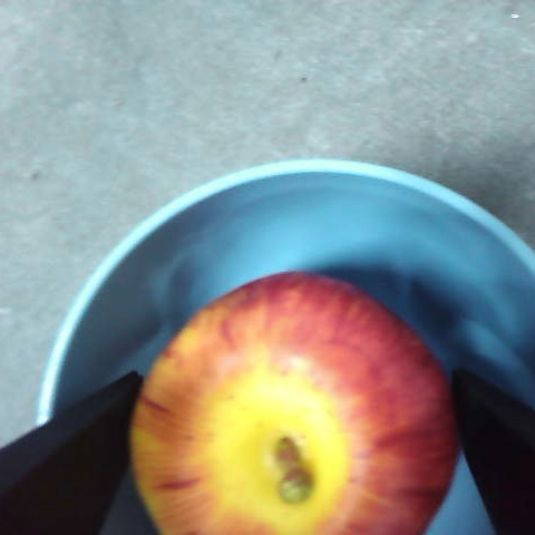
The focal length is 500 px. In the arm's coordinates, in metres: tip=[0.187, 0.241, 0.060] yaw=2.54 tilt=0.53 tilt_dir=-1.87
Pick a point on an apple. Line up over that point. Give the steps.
Apple: pixel (294, 407)
Spot straight below the gripper: (301, 386)
Gap right in the image ≈ 0.002 m
Gap up in the image ≈ -0.001 m
Image right, in the arm's axes = (cos(yaw), sin(yaw)) = (cos(2.54), sin(2.54)) = (-0.824, 0.566)
Image up, in the arm's axes = (-sin(yaw), cos(yaw)) = (-0.566, -0.824)
Move = gap right × image right + gap up × image up = 0.002 × (-0.824, 0.566) + (-0.001) × (-0.566, -0.824) = (-0.001, 0.002) m
Target = tip + move = (0.187, 0.241) + (-0.001, 0.002) = (0.186, 0.243) m
Length of the move = √((-0.001)² + 0.002²) = 0.002 m
Lined up to begin with (within 0.02 m)? 0.002 < 0.02, so yes
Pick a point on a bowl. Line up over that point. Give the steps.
Bowl: pixel (300, 212)
Spot straight below the gripper: (301, 386)
Gap right in the image ≈ -0.001 m
Gap up in the image ≈ 0.044 m
Image right, in the arm's axes = (cos(yaw), sin(yaw)) = (cos(2.54), sin(2.54)) = (-0.824, 0.566)
Image up, in the arm's axes = (-sin(yaw), cos(yaw)) = (-0.566, -0.824)
Move = gap right × image right + gap up × image up = -0.001 × (-0.824, 0.566) + 0.044 × (-0.566, -0.824) = (-0.024, -0.037) m
Target = tip + move = (0.187, 0.241) + (-0.024, -0.037) = (0.163, 0.204) m
Length of the move = √((-0.024)² + (-0.037)²) = 0.044 m
Lined up to begin with (within 0.02 m)? 0.044 ≥ 0.02, so no
